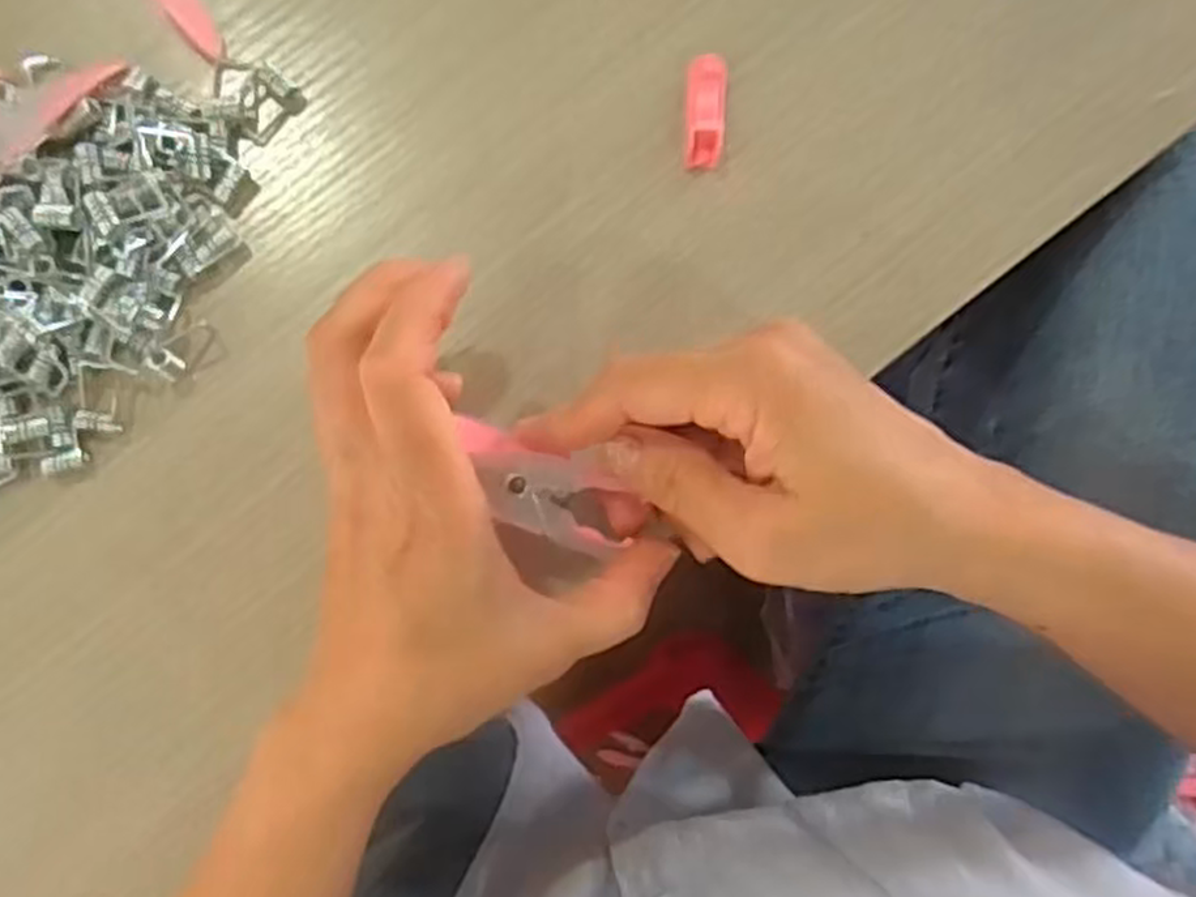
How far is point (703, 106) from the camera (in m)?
0.304
